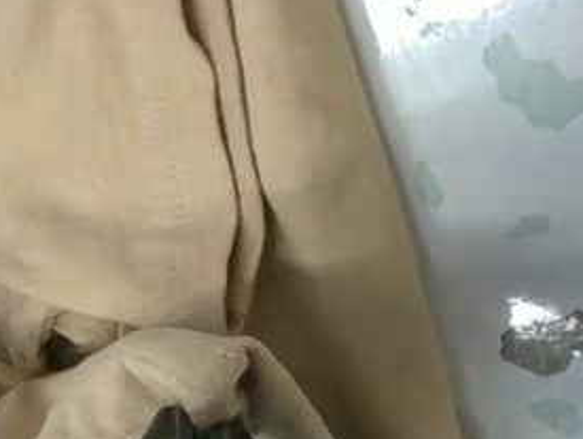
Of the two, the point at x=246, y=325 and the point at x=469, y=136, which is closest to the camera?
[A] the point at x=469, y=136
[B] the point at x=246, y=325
A
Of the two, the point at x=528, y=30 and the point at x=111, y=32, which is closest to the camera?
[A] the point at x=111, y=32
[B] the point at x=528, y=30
B
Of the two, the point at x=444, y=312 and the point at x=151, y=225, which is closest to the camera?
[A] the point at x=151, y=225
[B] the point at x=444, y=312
B
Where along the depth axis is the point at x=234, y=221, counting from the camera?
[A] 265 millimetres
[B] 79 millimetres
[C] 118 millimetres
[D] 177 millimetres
D
